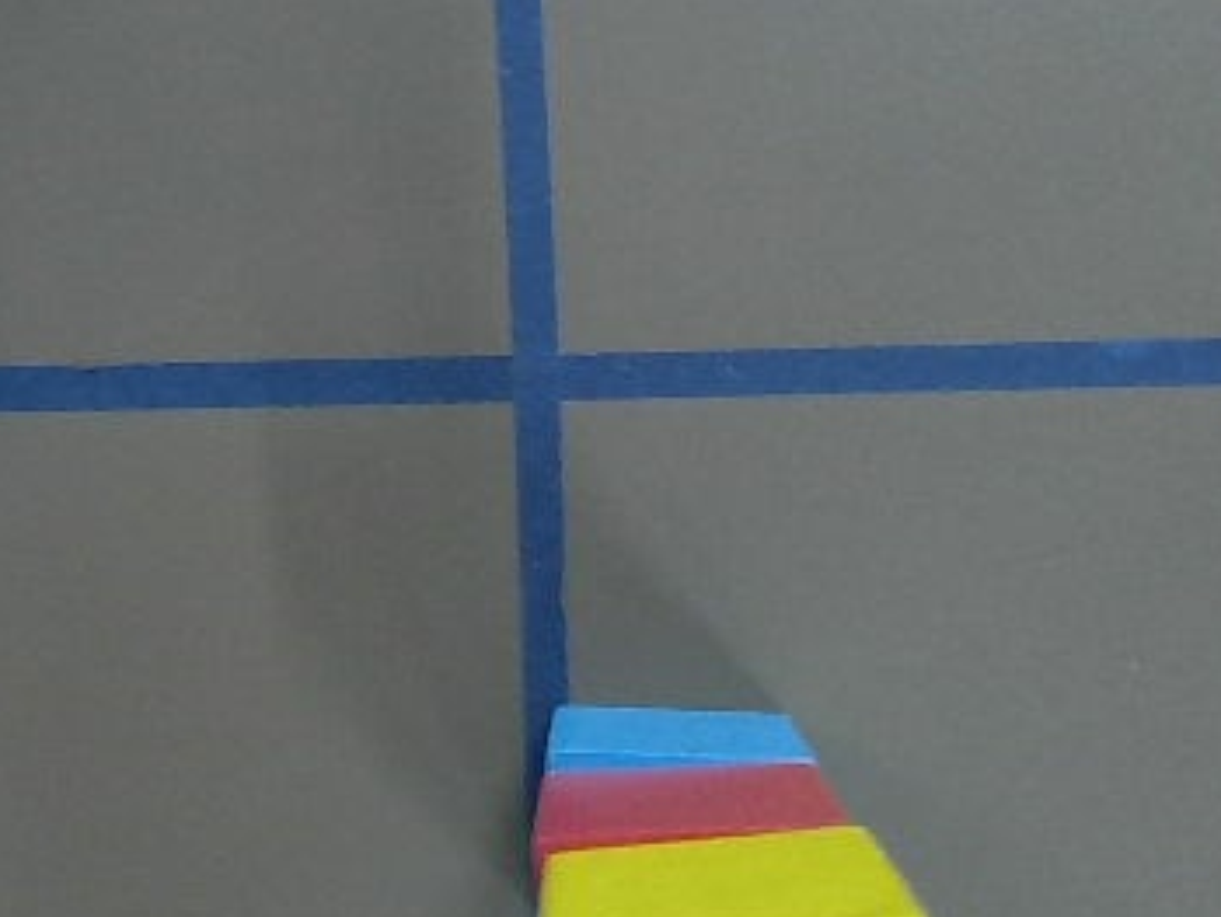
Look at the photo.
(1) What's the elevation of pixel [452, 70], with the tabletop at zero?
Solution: 0.000 metres
